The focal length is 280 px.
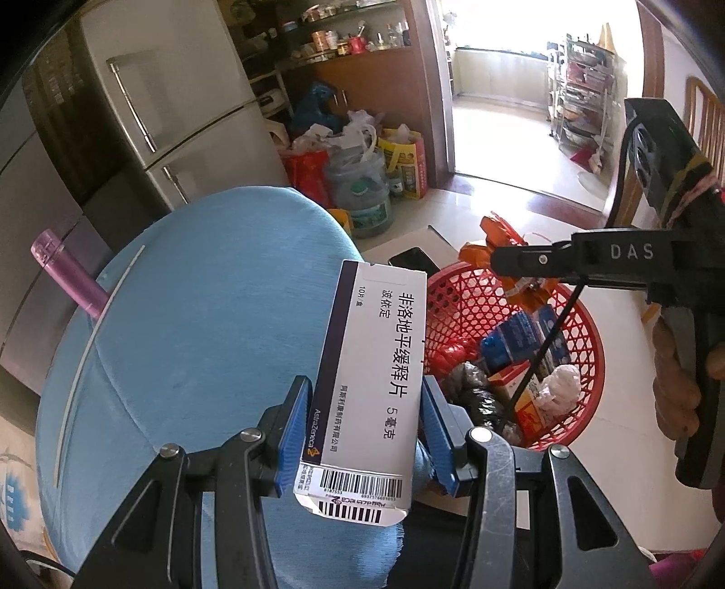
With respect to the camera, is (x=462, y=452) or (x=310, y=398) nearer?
(x=462, y=452)

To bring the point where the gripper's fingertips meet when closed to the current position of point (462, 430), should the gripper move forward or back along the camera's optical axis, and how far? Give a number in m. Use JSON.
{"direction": "back", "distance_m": 0.050}

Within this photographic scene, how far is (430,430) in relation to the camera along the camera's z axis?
3.72 inches

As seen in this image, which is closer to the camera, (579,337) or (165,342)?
(579,337)

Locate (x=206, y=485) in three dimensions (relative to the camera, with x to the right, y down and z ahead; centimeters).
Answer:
(-4.7, 5.3, 6.2)

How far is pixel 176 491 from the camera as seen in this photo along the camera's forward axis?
0.161 feet

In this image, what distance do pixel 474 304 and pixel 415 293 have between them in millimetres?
259

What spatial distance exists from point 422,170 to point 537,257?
131.0 centimetres

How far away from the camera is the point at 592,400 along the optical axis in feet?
0.633

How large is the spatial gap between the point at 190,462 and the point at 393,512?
0.072m

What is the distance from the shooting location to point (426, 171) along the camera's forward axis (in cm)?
127.3

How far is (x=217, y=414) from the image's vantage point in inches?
8.62

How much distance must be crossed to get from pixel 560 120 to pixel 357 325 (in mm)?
2709

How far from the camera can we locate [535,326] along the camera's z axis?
0.917 ft

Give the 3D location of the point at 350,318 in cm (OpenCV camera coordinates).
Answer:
(-0.5, 0.3, 12.7)

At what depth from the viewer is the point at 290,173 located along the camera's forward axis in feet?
3.643

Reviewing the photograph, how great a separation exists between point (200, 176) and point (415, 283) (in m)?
0.960

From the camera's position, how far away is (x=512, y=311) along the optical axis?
0.351 meters

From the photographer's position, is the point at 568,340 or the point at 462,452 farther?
the point at 568,340

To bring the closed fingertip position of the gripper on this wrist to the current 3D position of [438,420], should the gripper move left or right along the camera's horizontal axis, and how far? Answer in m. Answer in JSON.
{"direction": "right", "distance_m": 0.027}

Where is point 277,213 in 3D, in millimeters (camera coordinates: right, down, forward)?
(-128, -149, 394)

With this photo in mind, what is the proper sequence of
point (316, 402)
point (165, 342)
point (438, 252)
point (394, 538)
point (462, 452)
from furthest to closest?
point (438, 252) → point (165, 342) → point (394, 538) → point (316, 402) → point (462, 452)

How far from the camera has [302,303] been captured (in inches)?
10.80

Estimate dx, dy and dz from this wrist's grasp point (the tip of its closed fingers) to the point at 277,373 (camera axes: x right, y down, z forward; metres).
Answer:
(-0.074, 0.021, 0.103)

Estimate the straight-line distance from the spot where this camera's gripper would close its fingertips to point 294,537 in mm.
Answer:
140

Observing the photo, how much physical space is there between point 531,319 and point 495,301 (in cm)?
7.4

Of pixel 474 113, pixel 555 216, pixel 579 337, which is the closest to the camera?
pixel 579 337
